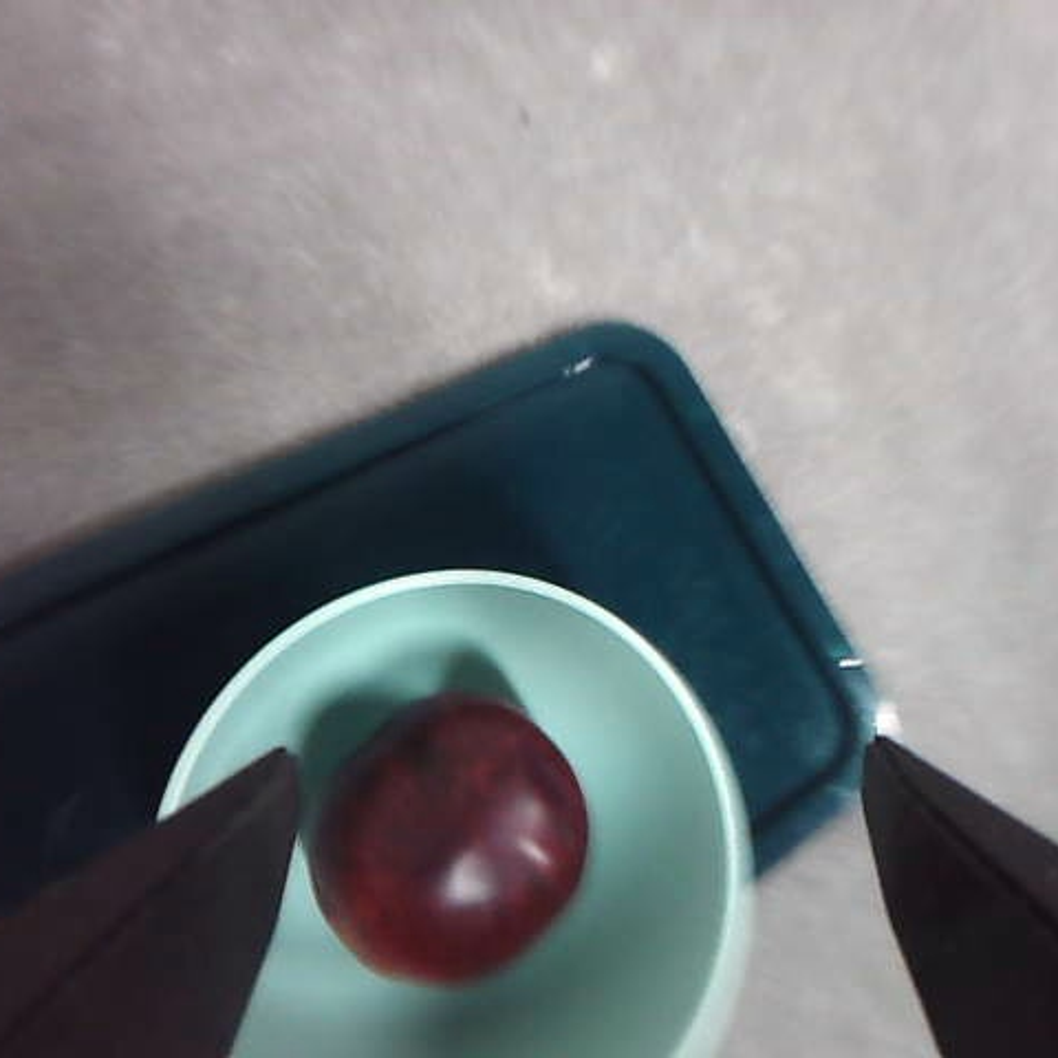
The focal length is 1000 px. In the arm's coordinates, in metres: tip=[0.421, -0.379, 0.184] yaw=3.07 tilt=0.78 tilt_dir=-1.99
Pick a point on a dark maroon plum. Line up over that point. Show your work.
Dark maroon plum: pixel (450, 836)
Where the gripper would land: (442, 830)
Gap right in the image: about 0.001 m
Gap up in the image: about -0.001 m
Image right, in the arm's axes = (cos(yaw), sin(yaw)) = (cos(3.07), sin(3.07)) = (-0.997, 0.072)
Image up, in the arm's axes = (-sin(yaw), cos(yaw)) = (-0.072, -0.997)
Move = gap right * image right + gap up * image up = 0.001 * (-0.997, 0.072) + (-0.001) * (-0.072, -0.997) = (-0.001, 0.001) m
Goal = tip + move = (0.421, -0.379) + (-0.001, 0.001) = (0.420, -0.378) m
Distance to move = sqrt((-0.001)^2 + 0.001^2) = 0.001 m
Lined up already (within 0.02 m)? 0.001 < 0.02, so yes
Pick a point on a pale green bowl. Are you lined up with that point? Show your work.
Pale green bowl: pixel (682, 728)
Where the gripper would land: (442, 830)
Gap right in the image: about 0.053 m
Gap up in the image: about 0.023 m
Image right, in the arm's axes = (cos(yaw), sin(yaw)) = (cos(3.07), sin(3.07)) = (-0.997, 0.072)
Image up, in the arm's axes = (-sin(yaw), cos(yaw)) = (-0.072, -0.997)
Move = gap right * image right + gap up * image up = 0.053 * (-0.997, 0.072) + 0.023 * (-0.072, -0.997) = (-0.054, -0.019) m
Goal = tip + move = (0.421, -0.379) + (-0.054, -0.019) = (0.367, -0.398) m
Distance to move = sqrt((-0.054)^2 + (-0.019)^2) = 0.057 m
Lined up (within 0.02 m)? 0.057 >= 0.02, so no
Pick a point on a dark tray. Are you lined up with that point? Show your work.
Dark tray: pixel (633, 483)
Where the gripper would land: (442, 830)
Gap right in the image: about 0.061 m
Gap up in the image: about 0.105 m
Image right, in the arm's axes = (cos(yaw), sin(yaw)) = (cos(3.07), sin(3.07)) = (-0.997, 0.072)
Image up, in the arm's axes = (-sin(yaw), cos(yaw)) = (-0.072, -0.997)
Move = gap right * image right + gap up * image up = 0.061 * (-0.997, 0.072) + 0.105 * (-0.072, -0.997) = (-0.068, -0.100) m
Goal = tip + move = (0.421, -0.379) + (-0.068, -0.100) = (0.353, -0.479) m
Distance to move = sqrt((-0.068)^2 + (-0.100)^2) = 0.121 m
Lined up (within 0.02 m)? 0.121 >= 0.02, so no
